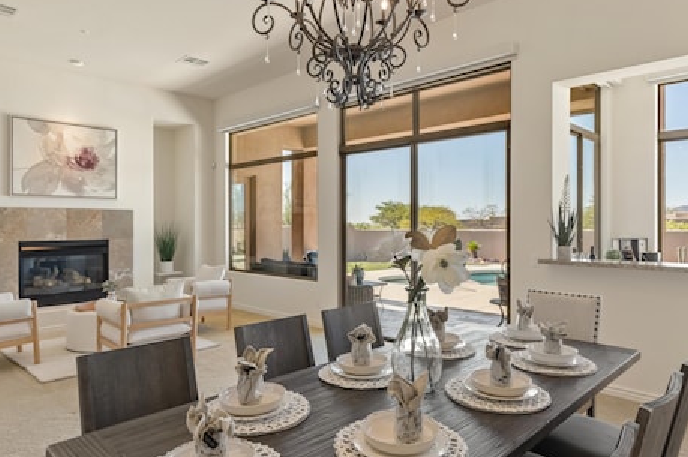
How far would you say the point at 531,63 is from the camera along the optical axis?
4.03 m

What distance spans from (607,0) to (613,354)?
2.85m

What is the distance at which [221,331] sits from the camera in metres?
5.87

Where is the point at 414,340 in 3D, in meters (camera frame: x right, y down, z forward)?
(0.25, 0.39, 1.61)

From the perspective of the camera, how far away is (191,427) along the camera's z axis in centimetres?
110

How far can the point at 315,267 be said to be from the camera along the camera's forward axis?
20.7ft

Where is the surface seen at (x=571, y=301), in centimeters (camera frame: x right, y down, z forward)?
(131, 43, 265)

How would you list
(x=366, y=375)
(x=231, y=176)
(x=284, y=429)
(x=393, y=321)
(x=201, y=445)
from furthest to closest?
(x=231, y=176), (x=393, y=321), (x=366, y=375), (x=284, y=429), (x=201, y=445)

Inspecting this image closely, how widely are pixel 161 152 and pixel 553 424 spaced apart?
793 centimetres

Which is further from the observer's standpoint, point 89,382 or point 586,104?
point 586,104

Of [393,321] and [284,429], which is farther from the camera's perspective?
[393,321]

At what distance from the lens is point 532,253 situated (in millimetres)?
3994

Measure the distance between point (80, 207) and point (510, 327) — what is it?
20.2 feet

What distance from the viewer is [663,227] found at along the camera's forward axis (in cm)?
508

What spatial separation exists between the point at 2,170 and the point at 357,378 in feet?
20.1

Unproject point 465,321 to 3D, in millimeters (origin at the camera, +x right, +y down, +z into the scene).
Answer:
(1472, 1129, 5571)

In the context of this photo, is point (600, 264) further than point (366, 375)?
Yes

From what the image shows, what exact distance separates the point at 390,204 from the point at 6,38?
4615 millimetres

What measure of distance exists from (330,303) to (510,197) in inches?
105

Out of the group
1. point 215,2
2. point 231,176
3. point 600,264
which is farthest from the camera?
point 231,176

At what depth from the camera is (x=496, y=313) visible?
199 inches

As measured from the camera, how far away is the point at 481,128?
4.55 m

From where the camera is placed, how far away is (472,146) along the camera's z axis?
4.69 meters
